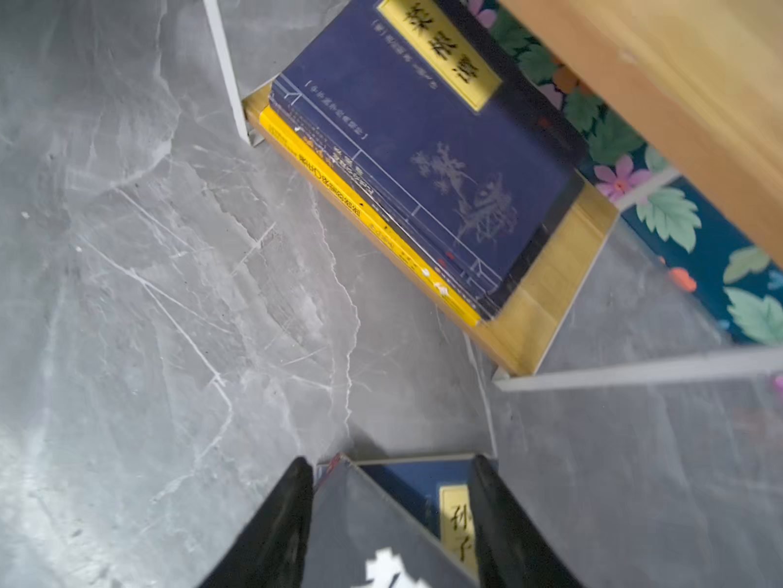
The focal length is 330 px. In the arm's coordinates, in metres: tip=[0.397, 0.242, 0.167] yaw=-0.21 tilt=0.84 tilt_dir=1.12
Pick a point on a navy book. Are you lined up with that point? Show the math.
Navy book: pixel (406, 88)
Where the gripper would land if lowered vertically: (326, 436)
Error right in the picture ≈ 0.031 m
Error up in the picture ≈ 0.204 m
Picture right, in the arm's axes = (cos(yaw), sin(yaw)) = (cos(-0.21), sin(-0.21)) = (0.978, -0.208)
Picture up, in the arm's axes = (-sin(yaw), cos(yaw)) = (0.208, 0.978)
Move = error right · picture right + error up · picture up = 0.031 · (0.978, -0.208) + 0.204 · (0.208, 0.978) = (0.073, 0.193) m
New position = tip + move = (0.397, 0.242) + (0.073, 0.193) = (0.470, 0.435) m
Distance to move = √(0.073² + 0.193²) = 0.206 m
Lined up (within 0.02 m)? 0.206 ≥ 0.02, so no
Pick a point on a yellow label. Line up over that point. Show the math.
Yellow label: pixel (419, 21)
Where the gripper would land if lowered vertically: (326, 436)
Error right in the picture ≈ 0.036 m
Error up in the picture ≈ 0.247 m
Picture right, in the arm's axes = (cos(yaw), sin(yaw)) = (cos(-0.21), sin(-0.21)) = (0.978, -0.208)
Picture up, in the arm's axes = (-sin(yaw), cos(yaw)) = (0.208, 0.978)
Move = error right · picture right + error up · picture up = 0.036 · (0.978, -0.208) + 0.247 · (0.208, 0.978) = (0.087, 0.234) m
New position = tip + move = (0.397, 0.242) + (0.087, 0.234) = (0.484, 0.476) m
Distance to move = √(0.087² + 0.234²) = 0.250 m
Lined up already (within 0.02 m)? 0.250 ≥ 0.02, so no
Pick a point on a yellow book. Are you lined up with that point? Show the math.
Yellow book: pixel (282, 133)
Where the gripper would land if lowered vertically: (326, 436)
Error right in the picture ≈ -0.047 m
Error up in the picture ≈ 0.189 m
Picture right, in the arm's axes = (cos(yaw), sin(yaw)) = (cos(-0.21), sin(-0.21)) = (0.978, -0.208)
Picture up, in the arm's axes = (-sin(yaw), cos(yaw)) = (0.208, 0.978)
Move = error right · picture right + error up · picture up = -0.047 · (0.978, -0.208) + 0.189 · (0.208, 0.978) = (-0.007, 0.195) m
New position = tip + move = (0.397, 0.242) + (-0.007, 0.195) = (0.390, 0.437) m
Distance to move = √((-0.007)² + 0.195²) = 0.195 m
Lined up (within 0.02 m)? 0.195 ≥ 0.02, so no
